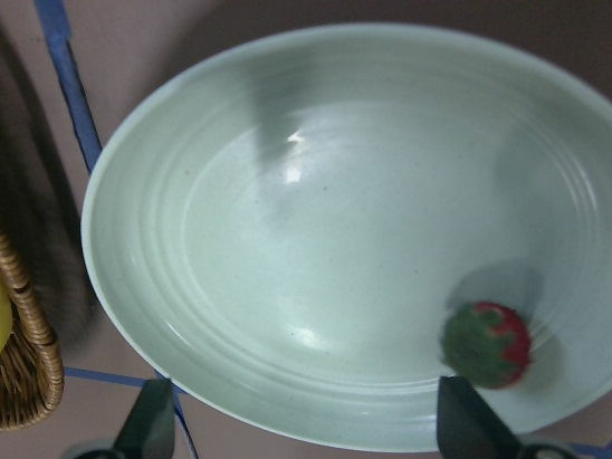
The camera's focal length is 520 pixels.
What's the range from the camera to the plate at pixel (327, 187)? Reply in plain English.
The camera is separated from the plate at pixel (327, 187) by 17.3 centimetres.
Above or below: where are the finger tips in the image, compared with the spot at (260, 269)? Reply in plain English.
In the image, the finger tips are below the spot at (260, 269).
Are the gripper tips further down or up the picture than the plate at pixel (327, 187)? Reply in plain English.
The gripper tips are further down in the picture.
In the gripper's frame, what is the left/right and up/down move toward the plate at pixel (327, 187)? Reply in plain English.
Before approaching the plate at pixel (327, 187), the arm must first move 0.8 centimetres to the right and 6.1 centimetres up.
